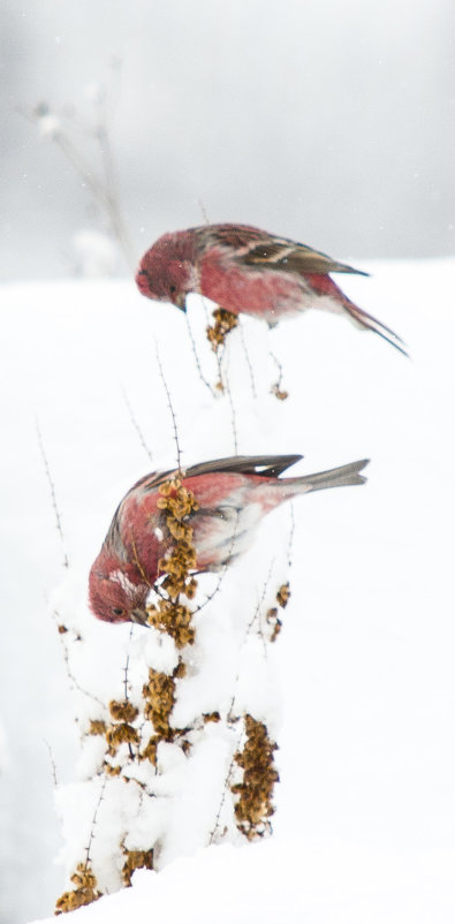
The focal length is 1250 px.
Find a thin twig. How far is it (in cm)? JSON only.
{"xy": [52, 494], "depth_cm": 60.6}
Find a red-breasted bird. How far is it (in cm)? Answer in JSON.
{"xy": [209, 522], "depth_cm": 59.6}
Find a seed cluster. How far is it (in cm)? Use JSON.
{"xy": [255, 781], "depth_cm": 63.1}
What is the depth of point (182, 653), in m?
0.606
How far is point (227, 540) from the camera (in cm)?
60.1
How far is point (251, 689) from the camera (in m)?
0.626
